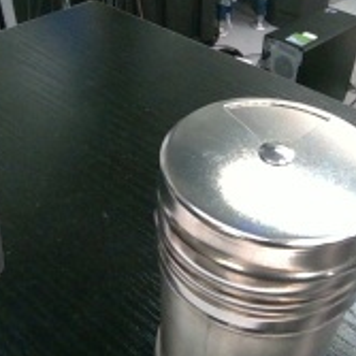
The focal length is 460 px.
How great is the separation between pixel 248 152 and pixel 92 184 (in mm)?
119

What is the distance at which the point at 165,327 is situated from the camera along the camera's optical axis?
10.5 cm

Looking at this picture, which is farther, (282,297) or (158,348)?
(158,348)

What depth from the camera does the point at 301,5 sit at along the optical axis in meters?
2.209

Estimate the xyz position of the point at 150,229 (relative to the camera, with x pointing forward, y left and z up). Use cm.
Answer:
(17.3, 1.0, -1.9)

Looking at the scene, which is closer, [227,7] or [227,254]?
[227,254]

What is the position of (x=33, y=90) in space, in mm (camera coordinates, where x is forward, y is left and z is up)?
(243, 77, 46)

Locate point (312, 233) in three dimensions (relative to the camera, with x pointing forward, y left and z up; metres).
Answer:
(0.068, -0.020, -0.008)

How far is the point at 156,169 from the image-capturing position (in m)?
0.199

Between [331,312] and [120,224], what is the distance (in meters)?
0.105

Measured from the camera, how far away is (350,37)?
163.0 cm

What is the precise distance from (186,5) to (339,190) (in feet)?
6.606

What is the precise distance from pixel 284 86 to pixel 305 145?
180 mm

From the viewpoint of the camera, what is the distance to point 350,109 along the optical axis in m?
0.239

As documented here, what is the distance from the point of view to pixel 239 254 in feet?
0.232

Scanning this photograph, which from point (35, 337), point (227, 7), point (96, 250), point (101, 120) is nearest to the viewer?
point (35, 337)

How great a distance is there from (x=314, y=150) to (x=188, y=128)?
0.023 metres

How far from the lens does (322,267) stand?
7.1cm

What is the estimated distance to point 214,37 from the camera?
7.217ft

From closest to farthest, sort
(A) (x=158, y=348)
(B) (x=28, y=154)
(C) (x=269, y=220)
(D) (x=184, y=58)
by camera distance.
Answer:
(C) (x=269, y=220) → (A) (x=158, y=348) → (B) (x=28, y=154) → (D) (x=184, y=58)

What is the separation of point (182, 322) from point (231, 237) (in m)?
0.031

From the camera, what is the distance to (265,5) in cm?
232.4
